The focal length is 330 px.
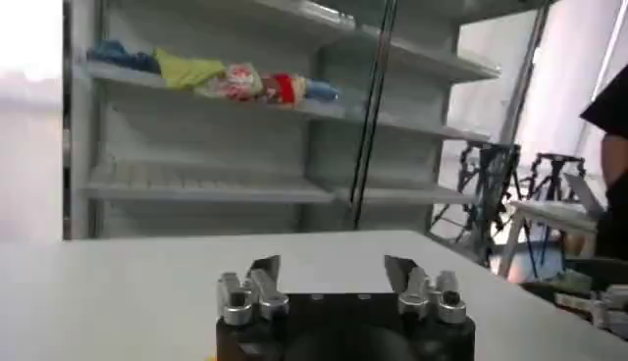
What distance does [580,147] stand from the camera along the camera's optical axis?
3.708m

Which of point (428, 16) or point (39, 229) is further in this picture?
point (428, 16)

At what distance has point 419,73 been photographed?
1.912m

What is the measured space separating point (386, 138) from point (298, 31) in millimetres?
790

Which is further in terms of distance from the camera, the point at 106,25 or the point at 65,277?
the point at 106,25

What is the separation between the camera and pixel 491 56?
6.394 ft

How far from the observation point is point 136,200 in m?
1.346

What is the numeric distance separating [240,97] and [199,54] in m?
0.458

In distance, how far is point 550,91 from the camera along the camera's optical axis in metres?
3.178

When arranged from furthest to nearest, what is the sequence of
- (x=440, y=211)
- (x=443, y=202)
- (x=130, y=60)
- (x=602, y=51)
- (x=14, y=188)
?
(x=602, y=51) → (x=440, y=211) → (x=443, y=202) → (x=14, y=188) → (x=130, y=60)

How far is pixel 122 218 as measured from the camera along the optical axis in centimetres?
133.6

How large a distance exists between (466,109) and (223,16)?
158.2 cm

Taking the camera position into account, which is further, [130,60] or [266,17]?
[266,17]

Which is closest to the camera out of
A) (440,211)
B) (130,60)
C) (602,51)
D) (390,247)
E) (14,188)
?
(390,247)

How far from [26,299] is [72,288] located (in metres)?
0.042

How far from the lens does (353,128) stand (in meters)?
1.308

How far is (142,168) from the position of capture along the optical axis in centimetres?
126.3

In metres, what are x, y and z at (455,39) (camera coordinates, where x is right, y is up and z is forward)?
(0.841, 0.867, 1.923)

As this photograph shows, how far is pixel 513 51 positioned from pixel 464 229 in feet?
3.616

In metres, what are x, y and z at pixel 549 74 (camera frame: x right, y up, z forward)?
(2.281, 1.074, 3.116)

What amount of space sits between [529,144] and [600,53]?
4.205 feet

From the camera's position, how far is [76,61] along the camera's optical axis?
0.866 m

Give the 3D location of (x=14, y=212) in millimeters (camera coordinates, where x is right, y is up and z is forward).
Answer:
(-1121, -103, 1198)
